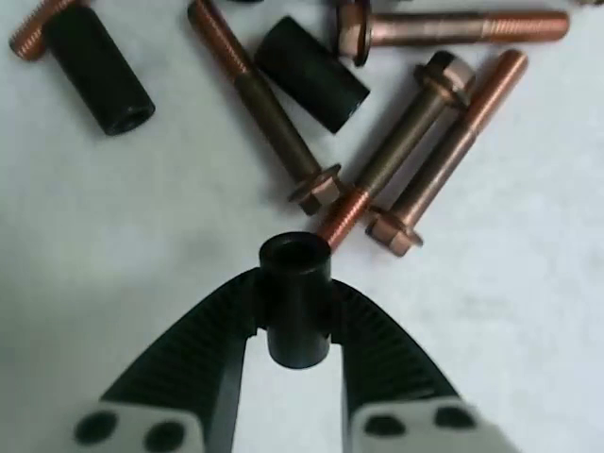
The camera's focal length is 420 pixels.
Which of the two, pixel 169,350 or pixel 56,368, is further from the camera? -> pixel 56,368
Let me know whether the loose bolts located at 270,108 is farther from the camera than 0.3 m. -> No
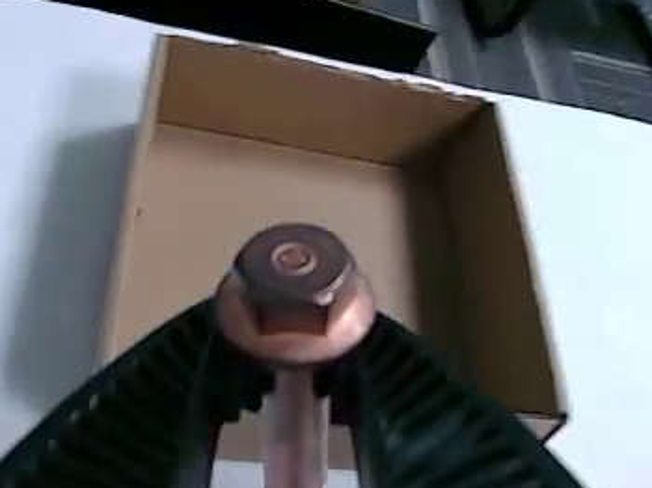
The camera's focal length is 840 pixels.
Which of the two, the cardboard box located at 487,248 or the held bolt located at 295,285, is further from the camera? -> cardboard box
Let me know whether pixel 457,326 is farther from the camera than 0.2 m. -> Yes
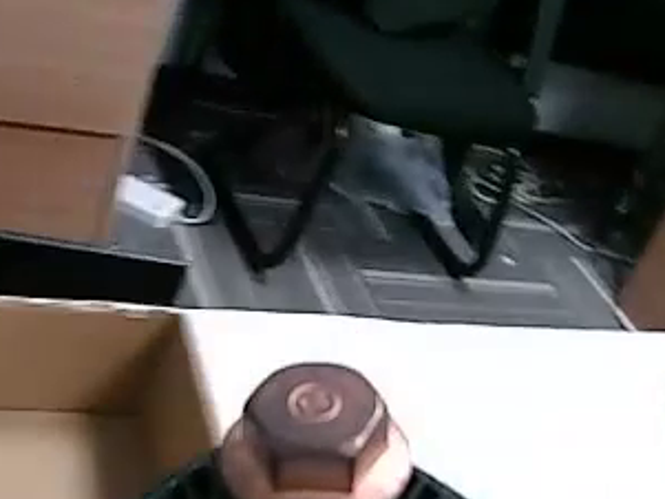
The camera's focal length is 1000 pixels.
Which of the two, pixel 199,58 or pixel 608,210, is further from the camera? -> pixel 608,210
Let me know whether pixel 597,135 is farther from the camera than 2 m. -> Yes
